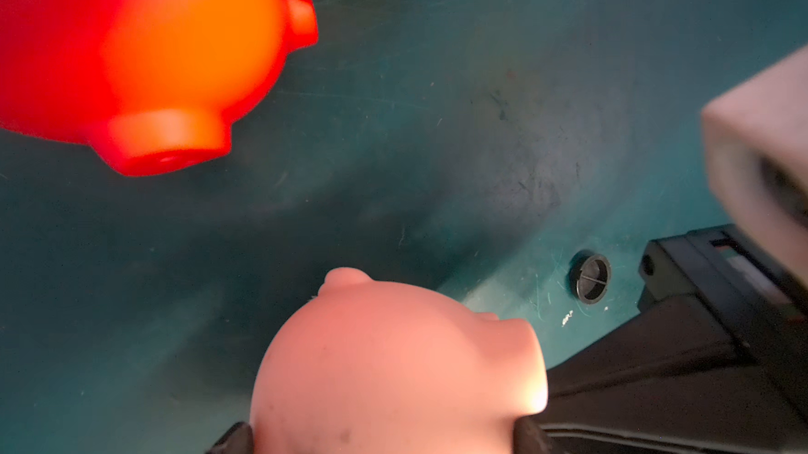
Does the loose black plug lie left or right of the jaws? Reply in plain English.

Should be right.

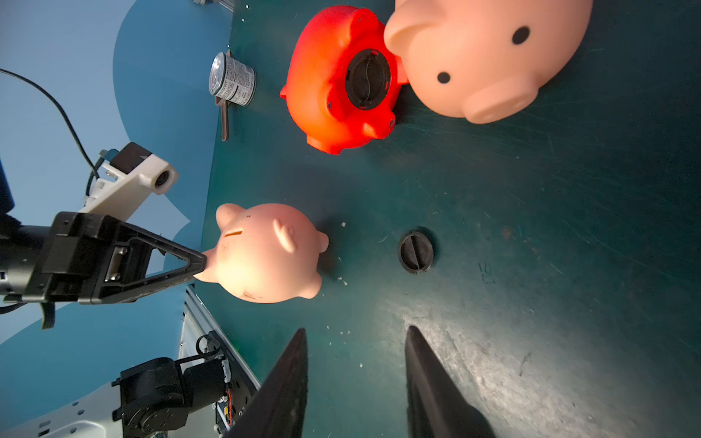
Does the seated plug lie left or right of the jaws? Reply in plain English.

Should be right.

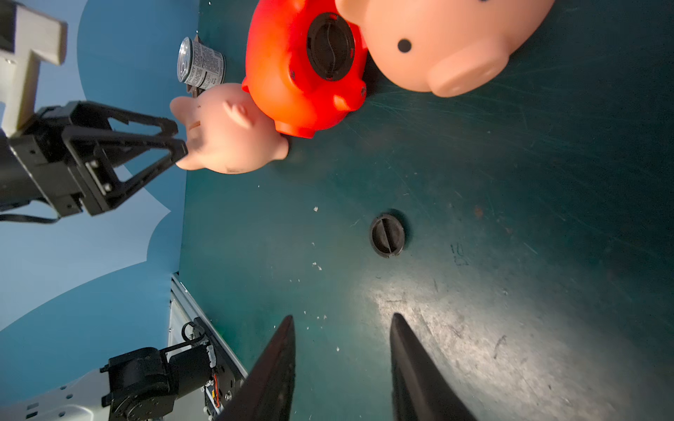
Does the red pig lie left or right of the jaws? Reply in plain English.

Should be left.

